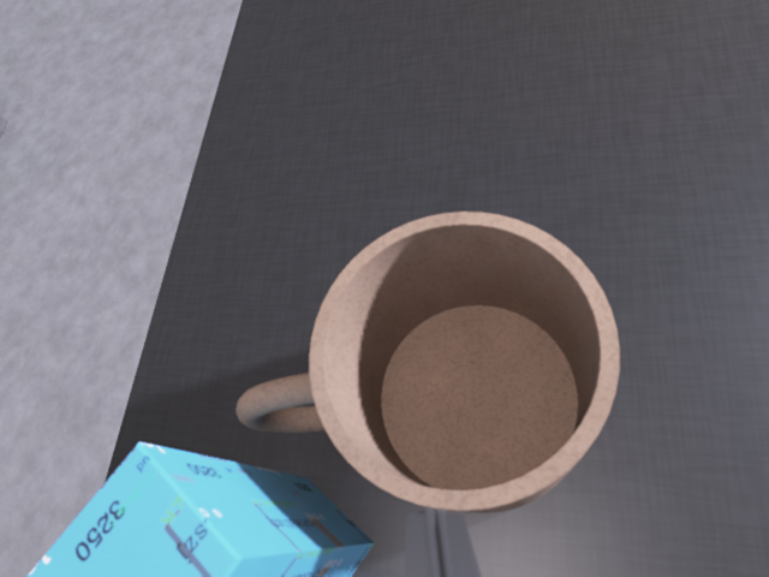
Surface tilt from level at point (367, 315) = 90 degrees
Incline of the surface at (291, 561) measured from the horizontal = 90 degrees
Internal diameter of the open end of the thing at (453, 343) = 7.8 cm
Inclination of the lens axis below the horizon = 62 degrees
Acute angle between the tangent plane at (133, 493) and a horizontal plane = 0 degrees
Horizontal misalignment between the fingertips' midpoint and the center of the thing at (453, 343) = 4.8 cm
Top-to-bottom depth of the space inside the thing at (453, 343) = 6.7 cm
